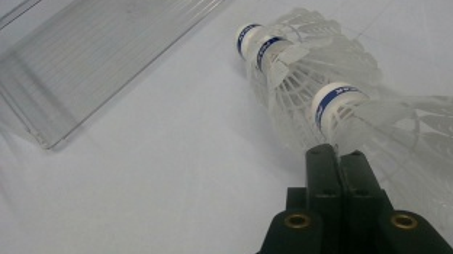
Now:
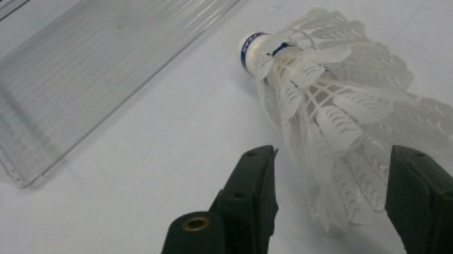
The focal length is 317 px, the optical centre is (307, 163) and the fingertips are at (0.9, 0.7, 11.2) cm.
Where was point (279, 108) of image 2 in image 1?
[268, 91]
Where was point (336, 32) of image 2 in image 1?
[318, 28]
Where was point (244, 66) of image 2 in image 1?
[239, 51]
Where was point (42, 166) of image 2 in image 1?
[63, 131]
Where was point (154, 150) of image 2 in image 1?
[159, 120]
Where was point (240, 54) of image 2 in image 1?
[237, 42]
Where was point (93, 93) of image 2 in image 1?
[106, 70]
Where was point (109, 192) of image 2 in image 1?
[121, 153]
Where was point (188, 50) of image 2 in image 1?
[189, 33]
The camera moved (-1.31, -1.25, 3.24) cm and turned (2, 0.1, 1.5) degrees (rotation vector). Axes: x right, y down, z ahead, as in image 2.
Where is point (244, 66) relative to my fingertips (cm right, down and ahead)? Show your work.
Match in image 1: (239, 51)
Lens distortion: small
Corrected for the turn = (239, 51) rotated by (-2, -0.1, -1.5) degrees = (236, 65)
Shift in x = 236 - 244 = -8 px, too small to triangulate
Estimated depth ≈ 18.5 cm
Right of the camera = (x - centre x) · depth / focal length = (244 - 307) · 18.5 / 317 = -3.7 cm
Down from the camera = (y - centre y) · depth / focal length = (66 - 163) · 18.5 / 317 = -5.7 cm
From the fingertips = (right, down, depth) - fingertips = (-3.7, -5.7, 18.5) - (0.9, 0.7, 11.2) = (-4.6, -6.4, 7.3) cm
Between the fingers? no
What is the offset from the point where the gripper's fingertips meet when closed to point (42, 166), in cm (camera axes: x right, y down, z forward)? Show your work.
Match in image 1: (63, 131)
Lens distortion: small
Corrected for the turn = (63, 131) rotated by (-2, -0.1, -1.5) degrees = (62, 148)
Shift in x = 62 - 42 = 20 px
Pixels from centre = 62 - 307 = -245 px
Depth = (focal length · move right - pixels from centre · move ahead) / shift = (317 · (-1.31) - (-245) · 3.24) / 20 = (-415.27 - (-793.8)) / 20 = 378.53 / 20 = 18.9 cm
Right of the camera ≈ -16.0 cm
Down from the camera ≈ 0.1 cm
From the fingertips = (right, down, depth) - fingertips = (-16.0, 0.1, 18.9) - (0.9, 0.7, 11.2) = (-16.9, -0.6, 7.7) cm
Between the fingers? no
